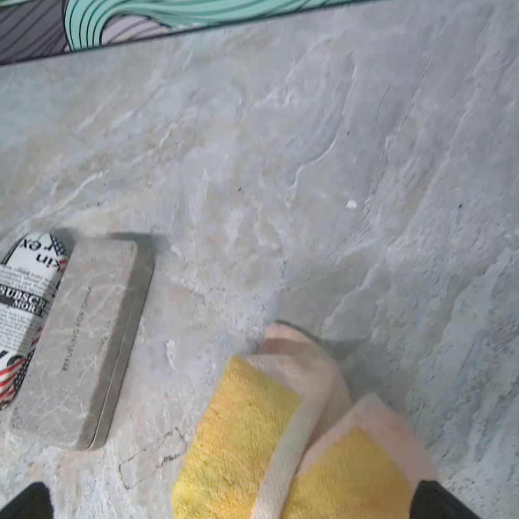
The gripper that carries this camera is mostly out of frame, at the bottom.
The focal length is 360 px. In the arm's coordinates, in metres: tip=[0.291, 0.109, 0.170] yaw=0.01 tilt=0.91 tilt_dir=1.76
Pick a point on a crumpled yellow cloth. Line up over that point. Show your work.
Crumpled yellow cloth: pixel (330, 510)
Where the gripper would land: (277, 494)
Error right in the image ≈ 0.024 m
Error up in the image ≈ -0.006 m
Image right, in the arm's axes = (cos(yaw), sin(yaw)) = (cos(0.01), sin(0.01)) = (1.000, 0.010)
Image up, in the arm's axes = (-sin(yaw), cos(yaw)) = (-0.010, 1.000)
Move = error right · image right + error up · image up = 0.024 · (1.000, 0.010) + (-0.006) · (-0.010, 1.000) = (0.024, -0.006) m
New position = tip + move = (0.291, 0.109) + (0.024, -0.006) = (0.315, 0.103) m
Length of the move = √(0.024² + (-0.006)²) = 0.025 m
Lined up already (within 0.02 m)? 0.025 ≥ 0.02, so no
